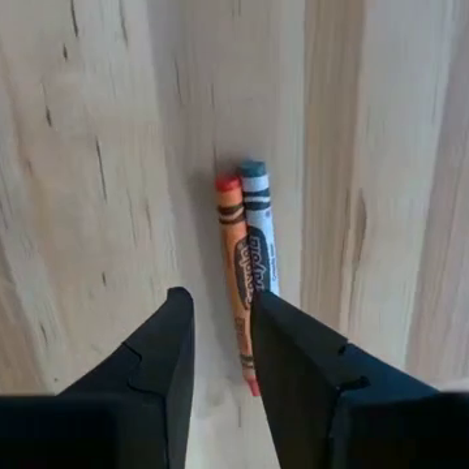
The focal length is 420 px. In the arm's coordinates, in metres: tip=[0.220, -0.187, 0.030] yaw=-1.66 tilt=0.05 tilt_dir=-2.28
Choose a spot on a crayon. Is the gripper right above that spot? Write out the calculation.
Crayon: at (229, 199)
Going straight down, the gripper lands at: (213, 243)
Offset right in the picture ≈ 0.004 m
Offset up in the picture ≈ 0.018 m
Picture right, in the arm's axes = (cos(yaw), sin(yaw)) = (cos(-1.66), sin(-1.66)) = (-0.089, -0.996)
Picture up, in the arm's axes = (-sin(yaw), cos(yaw)) = (0.996, -0.089)
Move = offset right × picture right + offset up × picture up = 0.004 × (-0.089, -0.996) + 0.018 × (0.996, -0.089) = (0.018, -0.006) m
Goal = tip + move = (0.220, -0.187) + (0.018, -0.006) = (0.238, -0.193) m
Length of the move = √(0.018² + (-0.006)²) = 0.019 m
Lined up (within 0.02 m)? 0.019 < 0.02, so yes
